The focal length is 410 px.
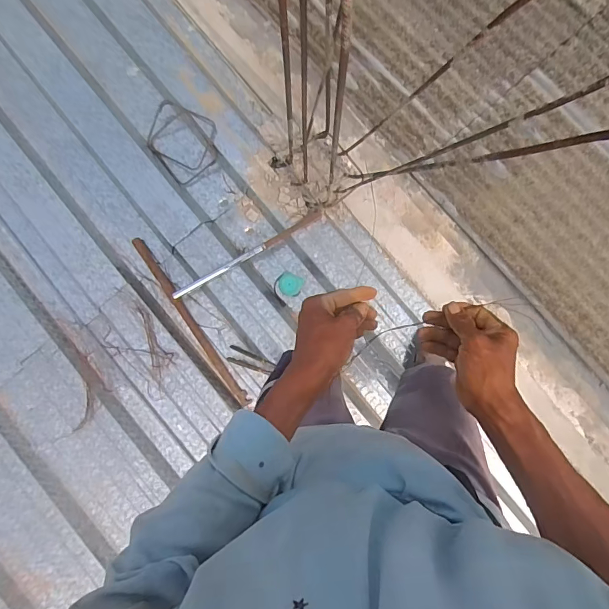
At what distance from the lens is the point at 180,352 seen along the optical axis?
141.5 centimetres

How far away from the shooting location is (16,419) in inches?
57.37

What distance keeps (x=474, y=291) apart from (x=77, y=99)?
1.611m

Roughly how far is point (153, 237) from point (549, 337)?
166.5 cm

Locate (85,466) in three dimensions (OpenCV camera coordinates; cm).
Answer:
(-76.6, 56.8, 143.7)

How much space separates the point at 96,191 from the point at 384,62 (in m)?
1.451

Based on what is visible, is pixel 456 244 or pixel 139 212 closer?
pixel 139 212

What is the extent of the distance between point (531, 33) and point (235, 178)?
5.248 ft

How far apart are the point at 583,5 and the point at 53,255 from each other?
2600 mm

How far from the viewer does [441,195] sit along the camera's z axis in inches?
73.23

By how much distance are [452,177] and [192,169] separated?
1.154 m

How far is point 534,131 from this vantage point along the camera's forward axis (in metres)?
1.918

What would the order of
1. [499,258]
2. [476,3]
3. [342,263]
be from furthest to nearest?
[476,3]
[499,258]
[342,263]

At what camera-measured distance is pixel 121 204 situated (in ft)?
4.900

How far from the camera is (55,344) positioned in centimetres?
142.9

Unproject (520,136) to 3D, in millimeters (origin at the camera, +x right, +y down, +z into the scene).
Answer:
(981, -765, 1867)

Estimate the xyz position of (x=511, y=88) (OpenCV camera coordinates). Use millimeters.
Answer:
(972, -1013, 1923)

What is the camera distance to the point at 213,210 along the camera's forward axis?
1.473 m

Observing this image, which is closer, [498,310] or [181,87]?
[181,87]

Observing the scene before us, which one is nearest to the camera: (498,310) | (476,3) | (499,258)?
(498,310)

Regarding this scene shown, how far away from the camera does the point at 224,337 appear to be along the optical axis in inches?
57.22

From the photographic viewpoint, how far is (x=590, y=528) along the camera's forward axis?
0.356 meters

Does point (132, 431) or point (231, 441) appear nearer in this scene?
point (231, 441)
